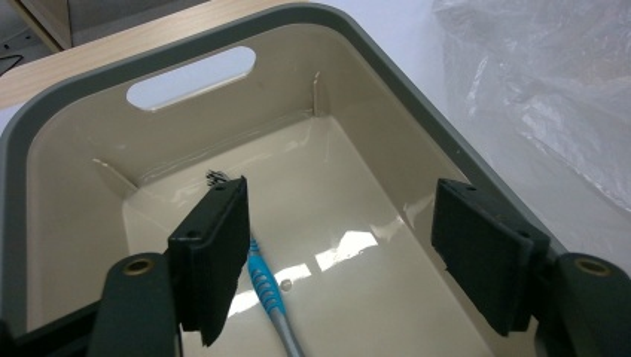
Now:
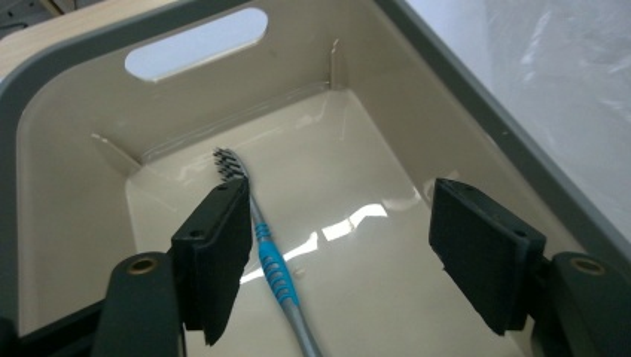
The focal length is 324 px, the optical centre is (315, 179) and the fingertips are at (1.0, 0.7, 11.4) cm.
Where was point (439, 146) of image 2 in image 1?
[412, 170]
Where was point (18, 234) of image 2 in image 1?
[27, 250]
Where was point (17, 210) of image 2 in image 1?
[26, 228]
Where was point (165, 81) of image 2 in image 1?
[163, 110]
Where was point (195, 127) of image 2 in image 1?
[189, 152]
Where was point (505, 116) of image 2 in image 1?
[458, 138]
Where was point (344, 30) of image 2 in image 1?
[324, 64]
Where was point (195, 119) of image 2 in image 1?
[189, 145]
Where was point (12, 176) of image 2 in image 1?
[23, 197]
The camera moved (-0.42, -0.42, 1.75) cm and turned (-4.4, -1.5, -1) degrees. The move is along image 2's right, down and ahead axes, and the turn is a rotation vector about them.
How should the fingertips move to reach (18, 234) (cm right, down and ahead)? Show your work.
In image 1: (27, 250)
Lens distortion: small
Without the rotation = (27, 250) rotated by (4.4, 1.5, 1) degrees = (44, 218)
Shift in x = 44 - 18 = 26 px
Pixels from centre = 44 - 315 = -271 px
Depth = (focal length * move right - pixels from centre * move ahead) / shift = (324 * (-0.42) - (-271) * 1.75) / 26 = (-136.08 - (-474.25)) / 26 = 338.17 / 26 = 13.0 cm
Right of the camera = (x - centre x) * depth / focal length = (18 - 315) * 13.0 / 324 = -11.9 cm
Down from the camera = (y - centre y) * depth / focal length = (234 - 179) * 13.0 / 324 = 2.2 cm
Offset = (right, down, depth) - fingertips = (-11.9, 2.2, 13.0) - (1.0, 0.7, 11.4) = (-12.9, 1.5, 1.6) cm
Would the fingertips close on that exact spot? no
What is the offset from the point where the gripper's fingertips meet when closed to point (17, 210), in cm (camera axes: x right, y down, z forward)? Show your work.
In image 1: (26, 228)
Lens distortion: small
Without the rotation = (26, 228) rotated by (4.4, 1.5, 1) degrees = (42, 197)
Shift in x = 42 - 17 = 25 px
Pixels from centre = 42 - 315 = -273 px
Depth = (focal length * move right - pixels from centre * move ahead) / shift = (324 * (-0.42) - (-273) * 1.75) / 25 = (-136.08 - (-477.75)) / 25 = 341.67 / 25 = 13.7 cm
Right of the camera = (x - centre x) * depth / focal length = (17 - 315) * 13.7 / 324 = -12.6 cm
Down from the camera = (y - centre y) * depth / focal length = (210 - 179) * 13.7 / 324 = 1.3 cm
Offset = (right, down, depth) - fingertips = (-12.6, 1.3, 13.7) - (1.0, 0.7, 11.4) = (-13.6, 0.6, 2.3) cm
Would the fingertips close on that exact spot? no
